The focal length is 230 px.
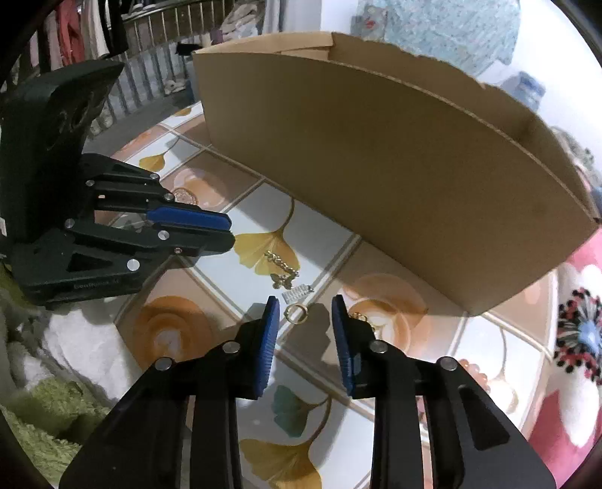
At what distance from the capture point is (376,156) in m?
0.105

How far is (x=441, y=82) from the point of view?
0.191 metres

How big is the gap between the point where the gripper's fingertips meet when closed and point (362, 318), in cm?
3.3

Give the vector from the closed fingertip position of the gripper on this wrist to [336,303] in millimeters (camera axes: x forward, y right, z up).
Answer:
(-19, 13, 9)

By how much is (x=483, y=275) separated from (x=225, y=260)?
164 mm

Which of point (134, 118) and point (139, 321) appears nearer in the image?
point (139, 321)

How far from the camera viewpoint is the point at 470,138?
6.4 cm

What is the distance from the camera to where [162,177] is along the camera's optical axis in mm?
200

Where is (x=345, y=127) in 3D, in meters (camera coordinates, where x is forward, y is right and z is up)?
(0.104, 0.019, 0.060)

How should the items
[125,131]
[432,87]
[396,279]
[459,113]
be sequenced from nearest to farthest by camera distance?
1. [459,113]
2. [396,279]
3. [432,87]
4. [125,131]

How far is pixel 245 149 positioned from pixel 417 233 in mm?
154

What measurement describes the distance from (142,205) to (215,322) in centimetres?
9.4

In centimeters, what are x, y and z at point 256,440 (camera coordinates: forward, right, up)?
(9.1, -2.8, -10.6)

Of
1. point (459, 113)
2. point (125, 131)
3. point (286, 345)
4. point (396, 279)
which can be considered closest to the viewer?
point (459, 113)

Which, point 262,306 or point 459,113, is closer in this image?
point 459,113

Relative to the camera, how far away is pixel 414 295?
0.140m

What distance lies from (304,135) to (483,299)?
0.153 m

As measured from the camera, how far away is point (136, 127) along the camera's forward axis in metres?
1.300

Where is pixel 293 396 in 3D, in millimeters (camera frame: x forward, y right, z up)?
(106, -8, -81)

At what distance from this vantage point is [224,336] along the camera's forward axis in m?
0.123

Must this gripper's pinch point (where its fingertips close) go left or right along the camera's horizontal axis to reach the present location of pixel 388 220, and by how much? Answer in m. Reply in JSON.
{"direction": "right", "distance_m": 0.047}

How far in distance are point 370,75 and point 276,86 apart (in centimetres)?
6.2

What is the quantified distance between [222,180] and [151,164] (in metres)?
0.113

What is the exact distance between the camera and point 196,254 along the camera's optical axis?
0.429 feet

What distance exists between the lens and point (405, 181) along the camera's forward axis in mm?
104

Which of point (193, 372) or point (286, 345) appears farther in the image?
point (286, 345)

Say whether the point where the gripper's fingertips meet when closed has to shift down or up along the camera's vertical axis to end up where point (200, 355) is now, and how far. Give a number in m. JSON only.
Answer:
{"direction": "down", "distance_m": 0.028}
